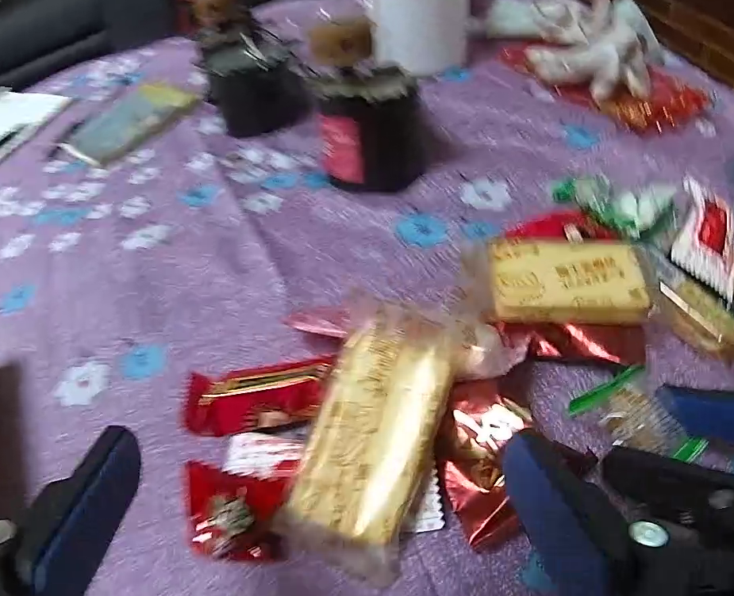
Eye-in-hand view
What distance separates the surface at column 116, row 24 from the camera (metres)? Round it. Close to 1.02 metres.
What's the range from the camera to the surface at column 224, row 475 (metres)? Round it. I'd say 0.14 metres.
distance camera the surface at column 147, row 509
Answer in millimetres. Its depth is about 157 millimetres.
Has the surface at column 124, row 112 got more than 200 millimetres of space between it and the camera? yes
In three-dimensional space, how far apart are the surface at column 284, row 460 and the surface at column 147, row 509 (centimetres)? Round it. Best guess: 6 centimetres.
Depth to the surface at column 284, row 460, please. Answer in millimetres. The depth is 157 millimetres.
